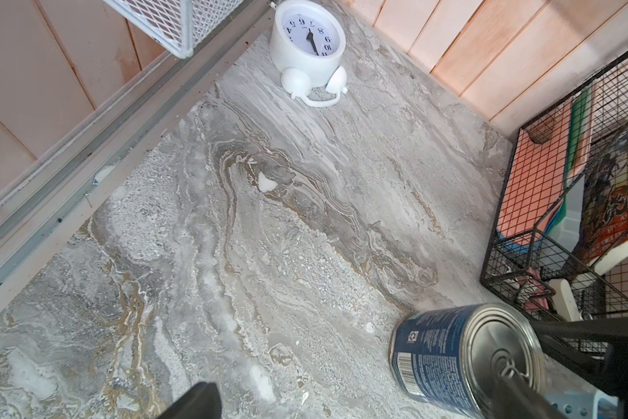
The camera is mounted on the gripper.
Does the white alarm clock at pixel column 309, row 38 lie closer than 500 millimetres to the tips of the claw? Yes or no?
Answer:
Yes.
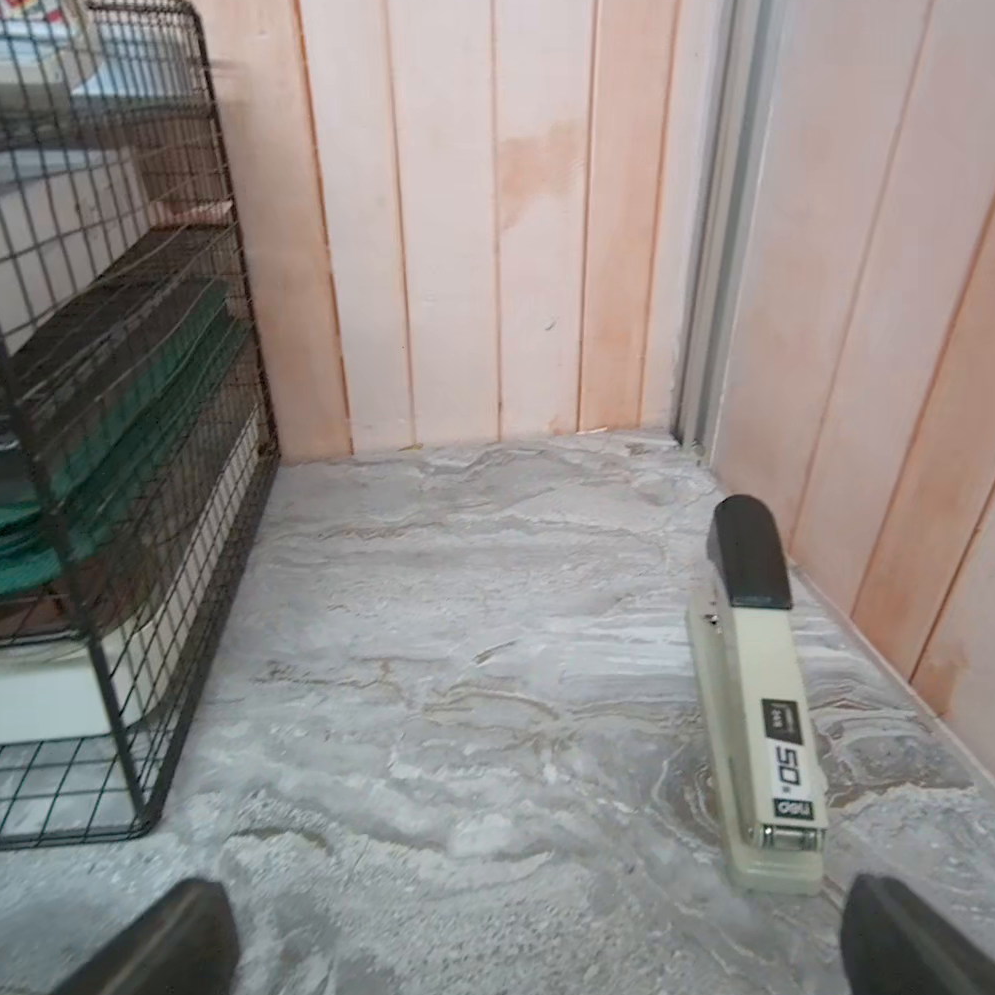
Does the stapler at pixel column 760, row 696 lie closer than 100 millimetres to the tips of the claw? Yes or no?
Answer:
No.
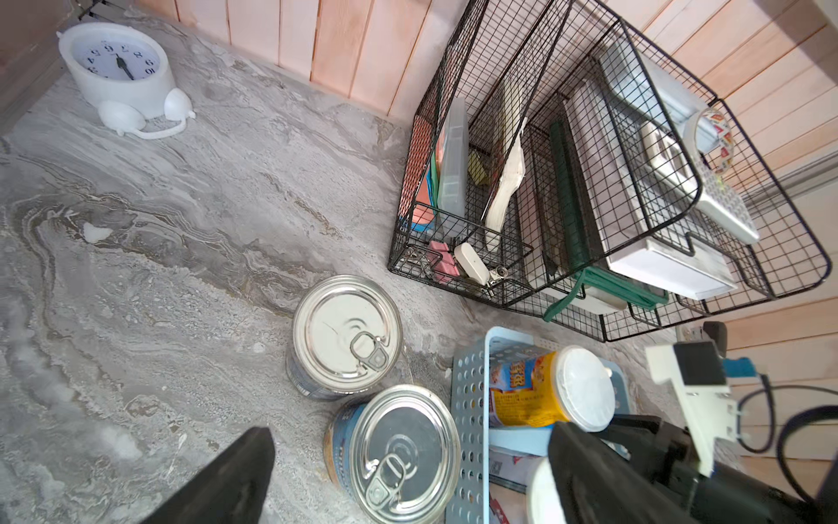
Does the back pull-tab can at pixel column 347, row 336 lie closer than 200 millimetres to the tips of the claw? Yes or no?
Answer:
Yes.
